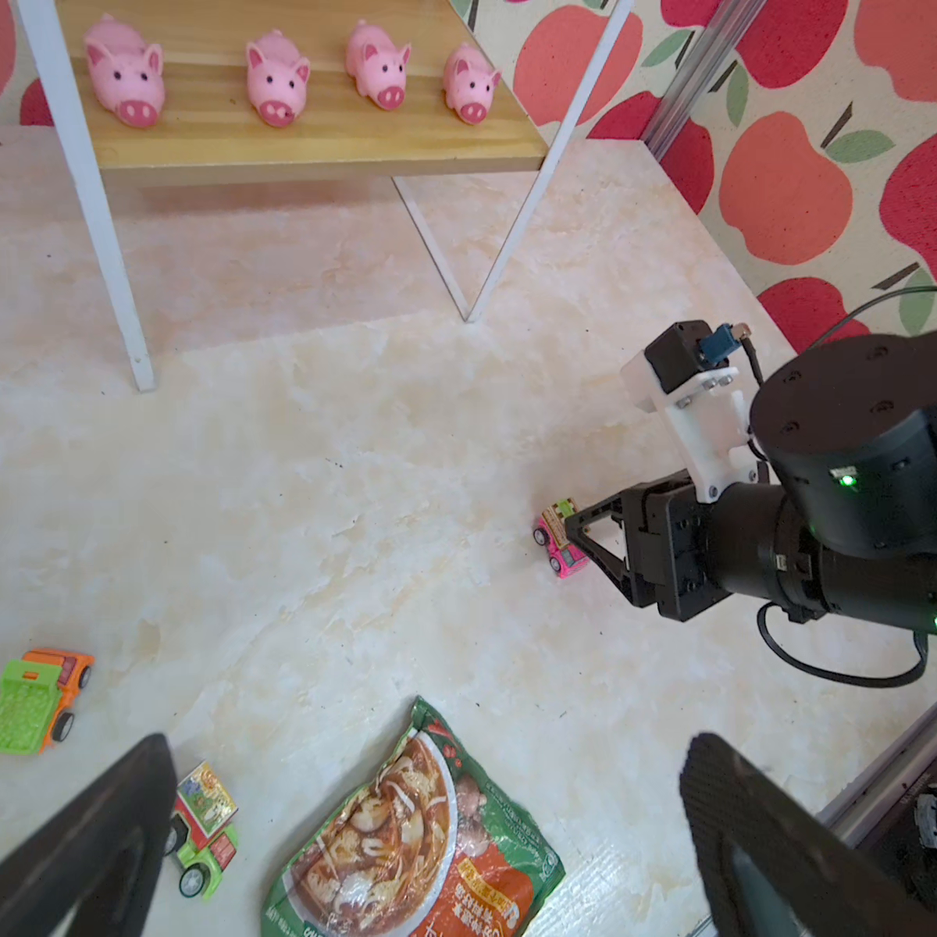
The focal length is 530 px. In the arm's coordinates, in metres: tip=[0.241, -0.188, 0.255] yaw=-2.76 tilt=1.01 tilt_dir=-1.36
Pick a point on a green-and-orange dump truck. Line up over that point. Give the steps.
Green-and-orange dump truck: at (39, 703)
Going straight down, the gripper lands at: (308, 776)
Gap right in the image ≈ -0.136 m
Gap up in the image ≈ 0.029 m
Image right, in the arm's axes = (cos(yaw), sin(yaw)) = (cos(-2.76), sin(-2.76)) = (-0.928, -0.372)
Image up, in the arm's axes = (-sin(yaw), cos(yaw)) = (0.372, -0.928)
Move = gap right · image right + gap up · image up = -0.136 · (-0.928, -0.372) + 0.029 · (0.372, -0.928) = (0.137, 0.024) m
New position = tip + move = (0.241, -0.188) + (0.137, 0.024) = (0.378, -0.164) m
Length of the move = √(0.137² + 0.024²) = 0.139 m
Lined up already (within 0.02 m)? 0.139 ≥ 0.02, so no
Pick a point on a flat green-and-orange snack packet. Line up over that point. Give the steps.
Flat green-and-orange snack packet: at (416, 844)
Going straight down, the gripper lands at: (308, 776)
Gap right in the image ≈ 0.061 m
Gap up in the image ≈ -0.032 m
Image right, in the arm's axes = (cos(yaw), sin(yaw)) = (cos(-2.76), sin(-2.76)) = (-0.928, -0.372)
Image up, in the arm's axes = (-sin(yaw), cos(yaw)) = (0.372, -0.928)
Move = gap right · image right + gap up · image up = 0.061 · (-0.928, -0.372) + (-0.032) · (0.372, -0.928) = (-0.069, 0.007) m
New position = tip + move = (0.241, -0.188) + (-0.069, 0.007) = (0.172, -0.181) m
Length of the move = √((-0.069)² + 0.007²) = 0.069 m
Lined up already (within 0.02 m)? 0.069 ≥ 0.02, so no
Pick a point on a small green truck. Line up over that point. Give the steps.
Small green truck: at (201, 828)
Going straight down, the gripper lands at: (308, 776)
Gap right in the image ≈ -0.052 m
Gap up in the image ≈ -0.021 m
Image right, in the arm's axes = (cos(yaw), sin(yaw)) = (cos(-2.76), sin(-2.76)) = (-0.928, -0.372)
Image up, in the arm's axes = (-sin(yaw), cos(yaw)) = (0.372, -0.928)
Move = gap right · image right + gap up · image up = -0.052 · (-0.928, -0.372) + (-0.021) · (0.372, -0.928) = (0.040, 0.039) m
New position = tip + move = (0.241, -0.188) + (0.040, 0.039) = (0.281, -0.149) m
Length of the move = √(0.040² + 0.039²) = 0.056 m
Lined up already (within 0.02 m)? 0.056 ≥ 0.02, so no
